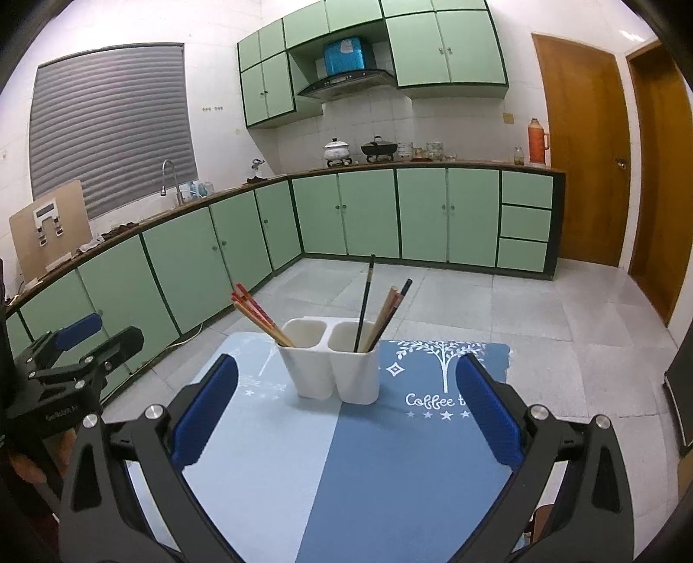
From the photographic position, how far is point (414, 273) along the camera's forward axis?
74.75 inches

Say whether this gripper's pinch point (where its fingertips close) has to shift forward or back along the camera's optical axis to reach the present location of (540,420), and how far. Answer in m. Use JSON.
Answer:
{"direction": "back", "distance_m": 0.075}

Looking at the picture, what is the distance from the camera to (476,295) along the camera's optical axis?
4.991 feet

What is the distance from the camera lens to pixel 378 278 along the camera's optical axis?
1.90m

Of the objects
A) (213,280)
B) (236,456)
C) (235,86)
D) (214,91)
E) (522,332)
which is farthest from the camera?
(235,86)

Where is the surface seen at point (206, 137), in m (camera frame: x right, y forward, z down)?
(-1.237, 1.836, -1.288)

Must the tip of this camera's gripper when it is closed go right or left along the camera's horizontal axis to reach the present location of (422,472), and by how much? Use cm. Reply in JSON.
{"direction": "right", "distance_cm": 9.6}

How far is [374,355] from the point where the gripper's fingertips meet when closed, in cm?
22.4

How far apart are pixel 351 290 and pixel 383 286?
218 millimetres

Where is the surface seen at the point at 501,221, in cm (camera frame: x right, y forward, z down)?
(102.2, 152.2, -41.3)

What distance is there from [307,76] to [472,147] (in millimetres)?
1630

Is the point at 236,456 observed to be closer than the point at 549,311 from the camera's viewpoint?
Yes

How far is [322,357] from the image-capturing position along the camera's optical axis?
358 mm

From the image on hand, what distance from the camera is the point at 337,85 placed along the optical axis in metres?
1.66

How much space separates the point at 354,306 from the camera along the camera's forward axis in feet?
5.27

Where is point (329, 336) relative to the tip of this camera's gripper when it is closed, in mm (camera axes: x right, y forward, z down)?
(-27, 243, 38)

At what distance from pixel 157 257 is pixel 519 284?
2.27m

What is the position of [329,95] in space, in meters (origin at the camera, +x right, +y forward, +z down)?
(-0.159, 1.947, -1.687)

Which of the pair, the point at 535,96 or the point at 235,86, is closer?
the point at 535,96

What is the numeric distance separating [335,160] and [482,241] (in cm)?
136.2

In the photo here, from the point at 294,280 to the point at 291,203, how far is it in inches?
27.28

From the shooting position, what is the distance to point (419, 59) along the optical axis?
1.29m

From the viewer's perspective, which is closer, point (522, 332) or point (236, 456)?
point (236, 456)

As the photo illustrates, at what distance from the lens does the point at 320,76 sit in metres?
2.03

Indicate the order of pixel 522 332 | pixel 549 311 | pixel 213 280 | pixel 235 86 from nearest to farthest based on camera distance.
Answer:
1. pixel 522 332
2. pixel 549 311
3. pixel 213 280
4. pixel 235 86

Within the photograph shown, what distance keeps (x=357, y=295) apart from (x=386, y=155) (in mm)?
1156

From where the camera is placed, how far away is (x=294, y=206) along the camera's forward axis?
2.24 meters
